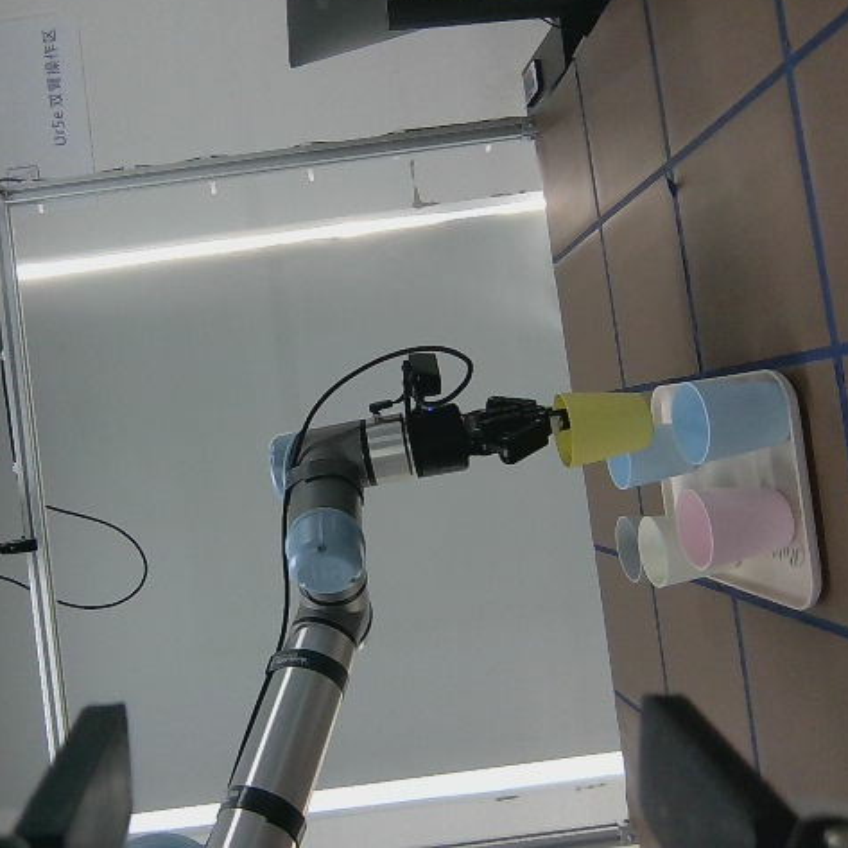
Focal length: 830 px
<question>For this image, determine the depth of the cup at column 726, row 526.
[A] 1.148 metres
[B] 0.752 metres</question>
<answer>B</answer>
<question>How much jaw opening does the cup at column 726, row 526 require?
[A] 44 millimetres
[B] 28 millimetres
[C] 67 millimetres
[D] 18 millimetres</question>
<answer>C</answer>
